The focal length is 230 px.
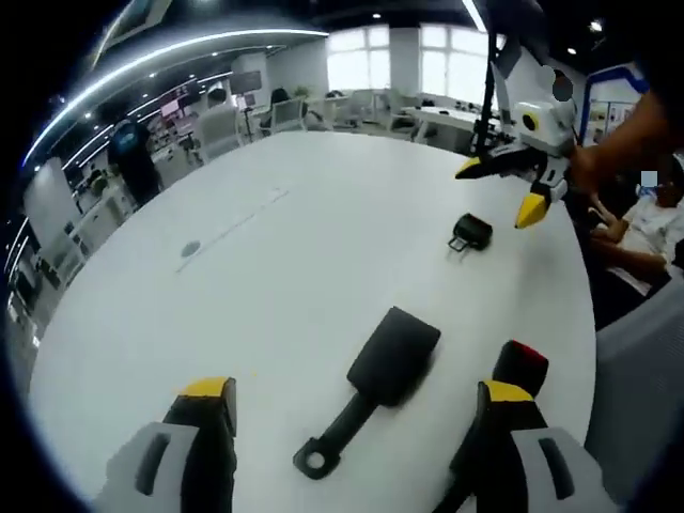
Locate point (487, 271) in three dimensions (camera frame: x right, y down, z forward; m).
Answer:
(0.171, -0.003, 0.249)

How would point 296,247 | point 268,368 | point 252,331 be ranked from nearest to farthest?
point 268,368 < point 252,331 < point 296,247

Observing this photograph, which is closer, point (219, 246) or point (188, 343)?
point (188, 343)

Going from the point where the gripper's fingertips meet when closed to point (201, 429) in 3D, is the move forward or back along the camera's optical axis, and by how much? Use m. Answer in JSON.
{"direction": "back", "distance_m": 0.063}

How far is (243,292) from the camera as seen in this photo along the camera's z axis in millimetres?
244

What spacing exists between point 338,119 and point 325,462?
4.472m

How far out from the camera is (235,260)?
11.18 inches

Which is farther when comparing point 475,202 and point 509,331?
point 475,202

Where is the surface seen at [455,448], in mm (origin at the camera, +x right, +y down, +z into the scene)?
(81, 136, 124)

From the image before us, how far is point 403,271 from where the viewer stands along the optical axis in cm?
25.5

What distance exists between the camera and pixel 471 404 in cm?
14.8

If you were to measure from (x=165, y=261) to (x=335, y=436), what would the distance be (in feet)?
1.251

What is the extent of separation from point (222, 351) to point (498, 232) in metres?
0.409

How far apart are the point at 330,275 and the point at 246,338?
4.57 inches

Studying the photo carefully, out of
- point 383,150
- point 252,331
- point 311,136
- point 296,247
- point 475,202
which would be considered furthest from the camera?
point 311,136

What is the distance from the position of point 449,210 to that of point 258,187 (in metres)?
0.397

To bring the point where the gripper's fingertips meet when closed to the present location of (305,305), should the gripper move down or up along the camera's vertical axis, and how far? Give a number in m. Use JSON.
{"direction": "up", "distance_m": 0.026}

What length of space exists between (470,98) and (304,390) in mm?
4246

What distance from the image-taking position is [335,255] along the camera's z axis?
27.8 centimetres

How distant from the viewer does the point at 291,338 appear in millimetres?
203

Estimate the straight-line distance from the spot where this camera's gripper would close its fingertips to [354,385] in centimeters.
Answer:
5.2

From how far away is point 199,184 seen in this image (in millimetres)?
543

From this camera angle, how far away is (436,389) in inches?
6.39

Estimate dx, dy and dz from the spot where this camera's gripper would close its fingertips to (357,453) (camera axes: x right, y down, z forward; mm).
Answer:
(1, 76, 15)

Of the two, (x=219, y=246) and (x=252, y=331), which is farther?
(x=219, y=246)

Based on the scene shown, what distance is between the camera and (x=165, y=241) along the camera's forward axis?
1.118 ft

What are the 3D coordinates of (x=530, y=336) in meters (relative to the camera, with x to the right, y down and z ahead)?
(0.194, 0.067, 0.182)
